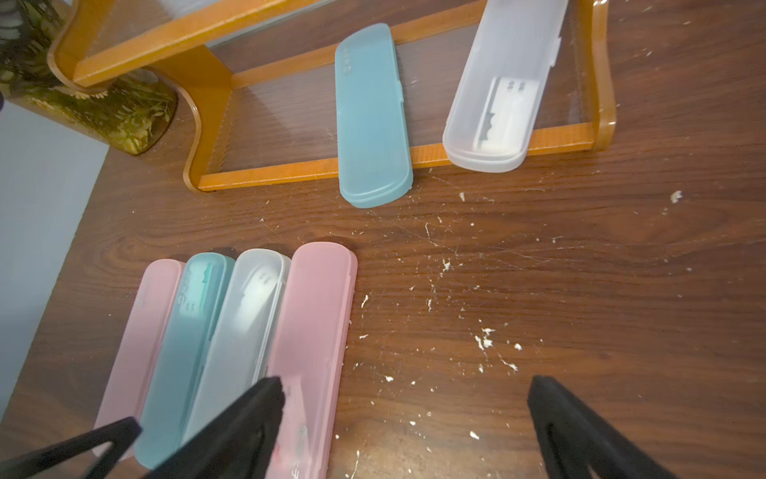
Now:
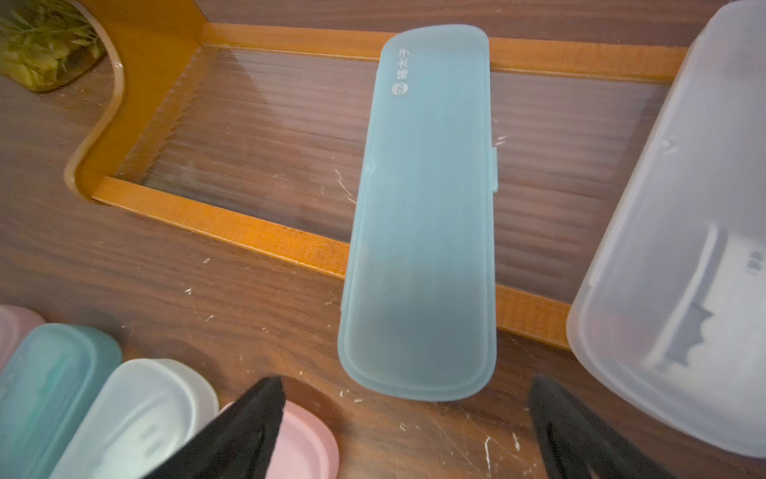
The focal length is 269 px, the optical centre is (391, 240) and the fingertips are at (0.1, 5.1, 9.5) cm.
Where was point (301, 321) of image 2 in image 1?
[325, 210]
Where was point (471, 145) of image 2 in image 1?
[386, 83]
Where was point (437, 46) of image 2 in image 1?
[363, 40]
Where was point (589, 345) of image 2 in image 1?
[448, 149]
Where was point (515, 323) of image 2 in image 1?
[423, 159]
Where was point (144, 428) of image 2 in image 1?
[259, 275]
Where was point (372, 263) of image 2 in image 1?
[348, 154]
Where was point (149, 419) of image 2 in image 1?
[260, 272]
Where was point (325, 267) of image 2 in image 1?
[329, 171]
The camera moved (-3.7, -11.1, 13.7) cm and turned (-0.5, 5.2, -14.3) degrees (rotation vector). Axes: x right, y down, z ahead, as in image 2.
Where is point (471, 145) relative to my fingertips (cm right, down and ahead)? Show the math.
Same point in image 1: (386, 83)
Lens distortion: small
With the camera's turn undone = (386, 83) rotated by (0.5, -5.2, 14.3) degrees = (401, 81)
Shift in x = 401 - 471 = -70 px
Pixels from centre = 401 - 391 = 10 px
Depth = (focal length * move right - pixels from centre * move ahead) / shift = (269 * (-3.7) - 10 * 13.7) / (-70) = (-995.3 - 137) / (-70) = -1132.3 / (-70) = 16.2 cm
Right of the camera ≈ 4.8 cm
Down from the camera ≈ -5.3 cm
Offset = (right, down, depth) - fingertips = (4.8, -5.3, 16.2) - (0.1, 5.1, 9.5) = (4.7, -10.4, 6.7) cm
Between the fingers? no
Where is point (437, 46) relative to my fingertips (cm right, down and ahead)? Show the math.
Same point in image 1: (363, 40)
Lens distortion: small, but non-square pixels can throw off triangulation
Depth ≈ 19.3 cm
Right of the camera ≈ 3.2 cm
Down from the camera ≈ -13.0 cm
Offset = (right, down, depth) - fingertips = (3.2, -13.0, 19.3) - (0.1, 5.1, 9.5) = (3.1, -18.1, 9.8) cm
Between the fingers? no
